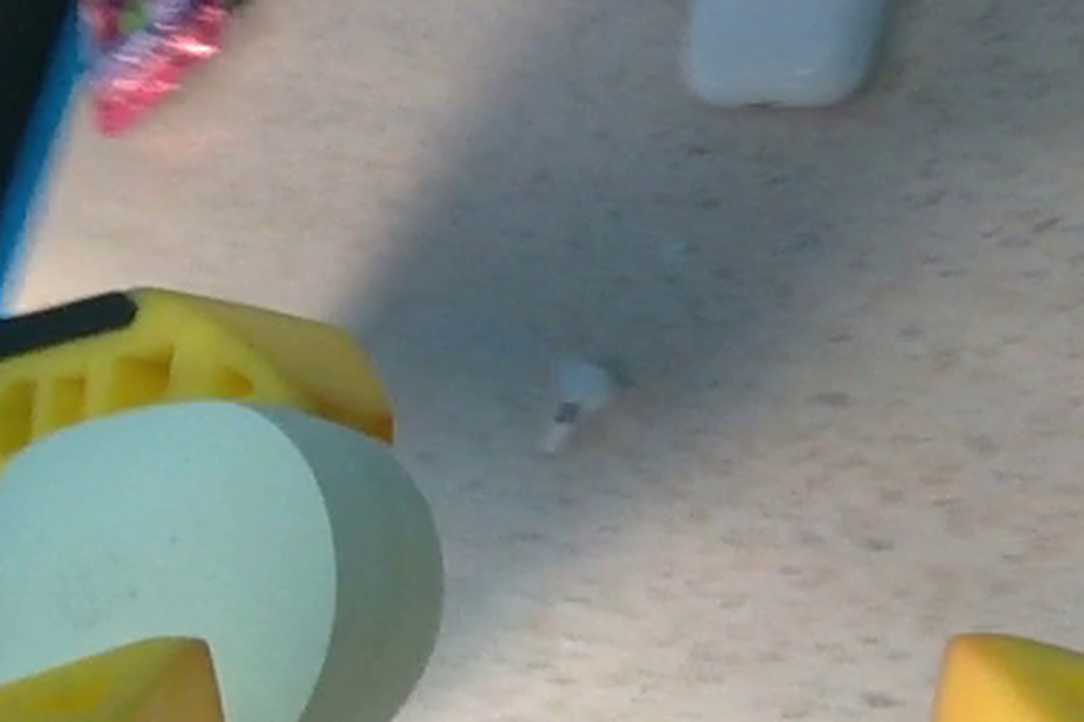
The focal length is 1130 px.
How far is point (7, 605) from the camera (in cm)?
12.6
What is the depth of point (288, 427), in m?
0.12
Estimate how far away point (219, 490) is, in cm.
11.6
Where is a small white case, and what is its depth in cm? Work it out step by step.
Pixel: (786, 30)
Opposite edges: (685, 27), (887, 27)
Span in the image = 887 - 685 = 202 px
Actual span ≈ 5.9 cm
Distance from the camera = focal length × actual span / span in the image = 1130 × 5.9 / 202 = 33.0 cm
